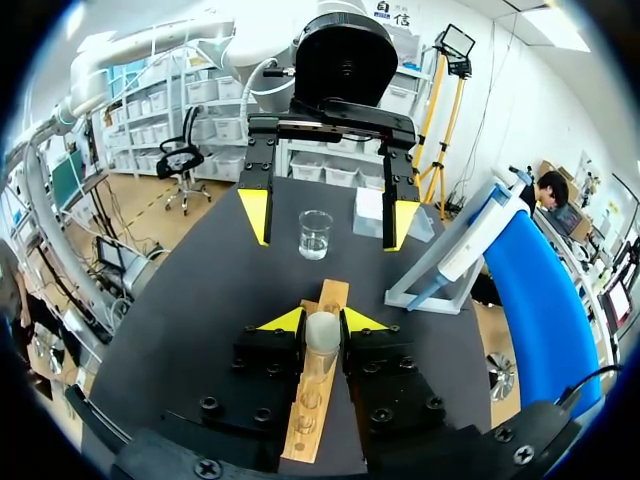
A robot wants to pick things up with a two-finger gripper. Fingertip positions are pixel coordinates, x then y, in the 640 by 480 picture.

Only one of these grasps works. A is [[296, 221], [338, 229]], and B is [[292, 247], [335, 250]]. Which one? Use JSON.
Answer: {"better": "A", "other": "slips"}

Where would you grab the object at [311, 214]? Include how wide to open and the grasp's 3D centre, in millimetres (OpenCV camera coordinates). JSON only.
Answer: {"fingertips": [[293, 230], [335, 234]], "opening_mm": 84, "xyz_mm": [-19, -1, 420]}

